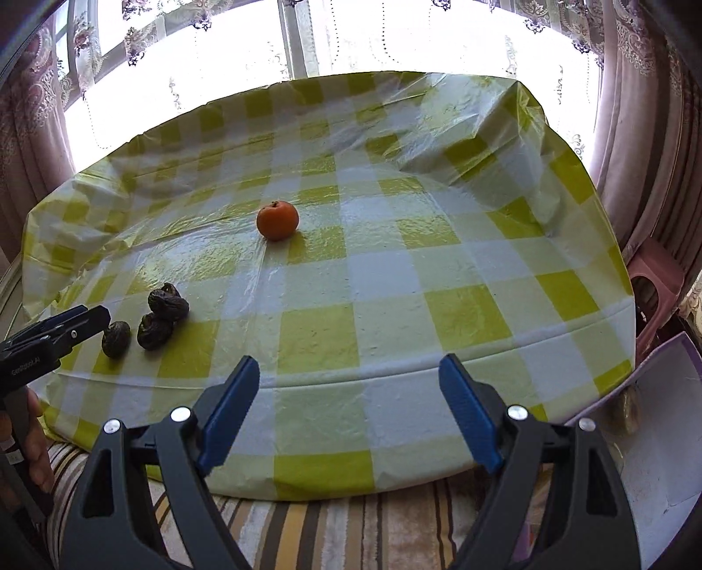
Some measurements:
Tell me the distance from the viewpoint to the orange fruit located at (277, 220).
roughly 265 mm
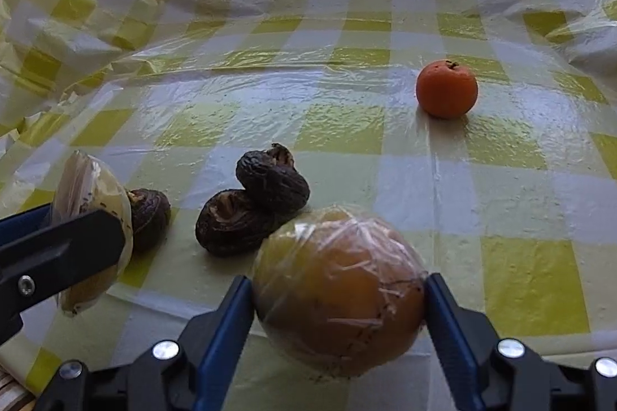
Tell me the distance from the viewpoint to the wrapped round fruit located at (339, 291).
roughly 103 mm
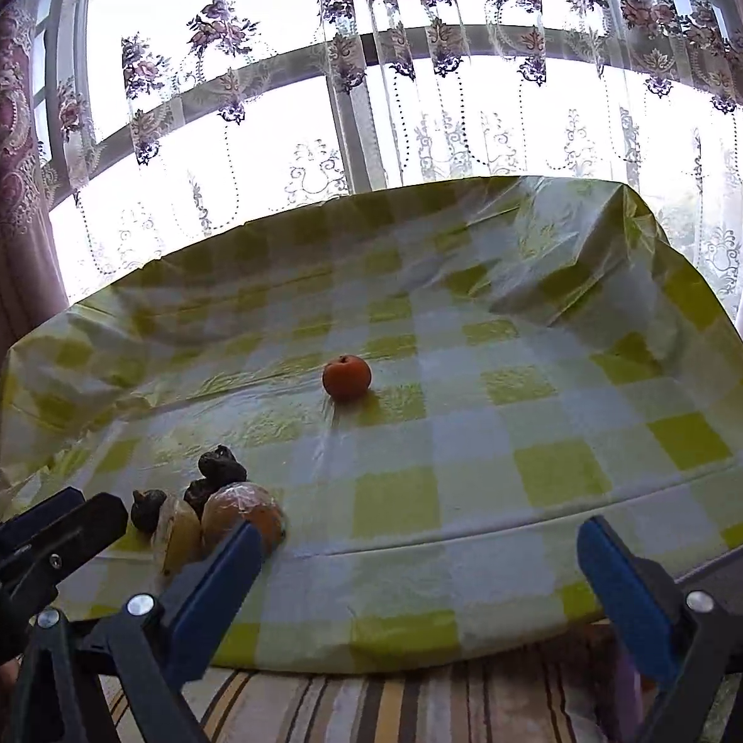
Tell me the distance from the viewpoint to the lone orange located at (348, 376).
roughly 346 mm
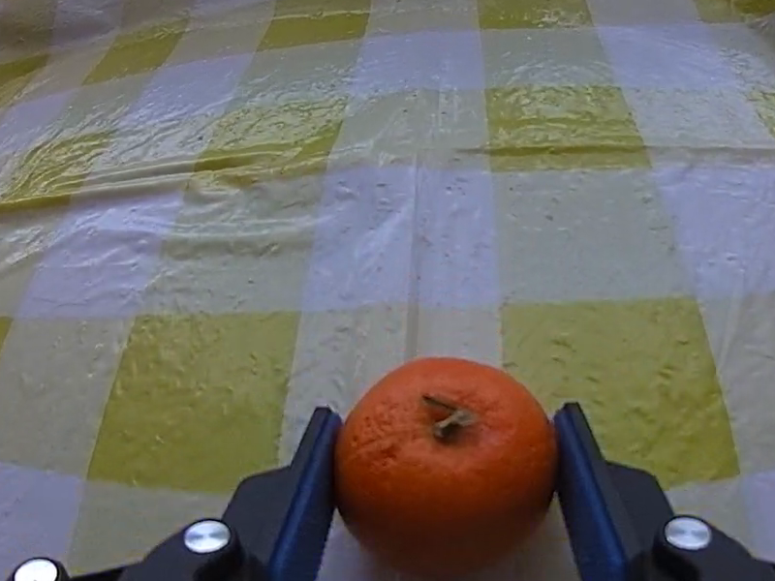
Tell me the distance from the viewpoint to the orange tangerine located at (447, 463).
roughly 98 mm
